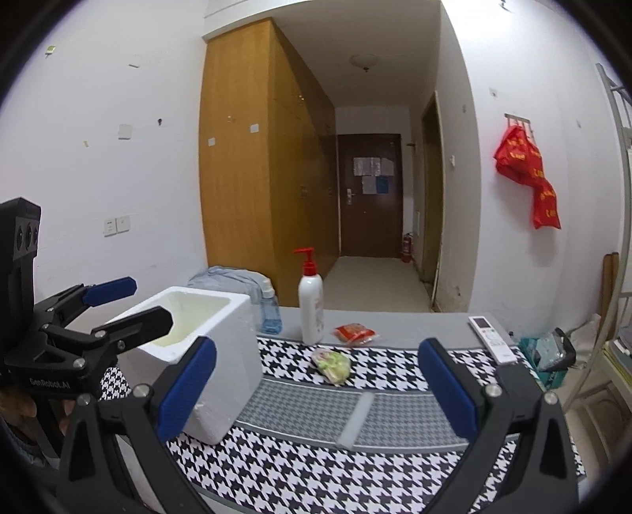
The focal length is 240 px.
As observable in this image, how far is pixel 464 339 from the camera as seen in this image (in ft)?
1.500

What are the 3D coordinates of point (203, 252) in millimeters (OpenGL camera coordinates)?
(-873, 124, -1725)

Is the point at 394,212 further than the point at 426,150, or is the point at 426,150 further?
the point at 394,212

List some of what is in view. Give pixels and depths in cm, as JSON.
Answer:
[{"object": "green-and-pink packet", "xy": [331, 365], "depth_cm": 39.3}, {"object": "red packet", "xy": [354, 333], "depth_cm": 49.3}, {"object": "checked tablecloth", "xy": [355, 475], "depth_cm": 21.0}, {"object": "pale foam strip", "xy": [355, 421], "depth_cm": 28.9}]

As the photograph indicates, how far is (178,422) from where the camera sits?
0.064 m

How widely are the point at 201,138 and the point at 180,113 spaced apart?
0.284m

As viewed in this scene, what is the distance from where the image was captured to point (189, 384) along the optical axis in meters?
0.078

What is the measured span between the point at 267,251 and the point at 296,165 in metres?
0.823

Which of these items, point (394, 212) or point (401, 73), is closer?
point (401, 73)

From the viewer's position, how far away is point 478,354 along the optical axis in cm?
39.8

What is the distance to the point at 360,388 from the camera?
14.36 inches

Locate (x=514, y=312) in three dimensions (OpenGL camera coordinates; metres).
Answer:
(1.292, -0.284, -1.170)

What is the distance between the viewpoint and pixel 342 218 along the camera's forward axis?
3.966 meters

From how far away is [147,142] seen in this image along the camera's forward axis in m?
1.050

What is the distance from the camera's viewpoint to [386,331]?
1.740 ft

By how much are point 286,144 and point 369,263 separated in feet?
8.034

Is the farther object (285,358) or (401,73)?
(401,73)

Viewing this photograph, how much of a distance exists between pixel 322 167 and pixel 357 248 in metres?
1.636
